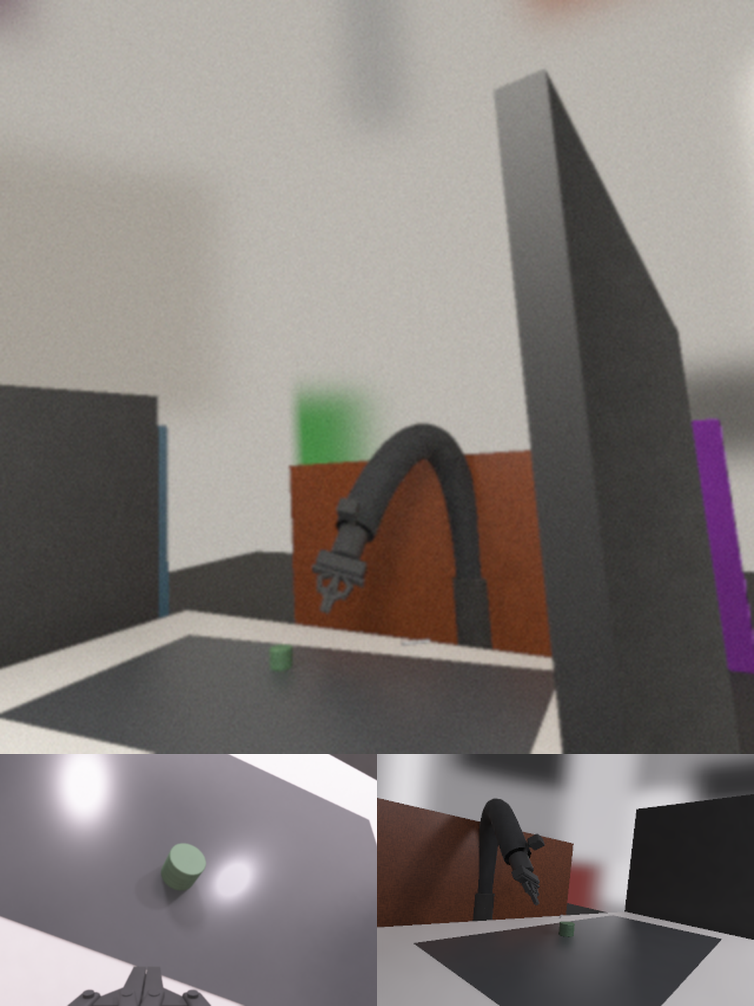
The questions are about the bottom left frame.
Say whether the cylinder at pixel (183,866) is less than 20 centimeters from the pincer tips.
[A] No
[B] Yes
[B] Yes

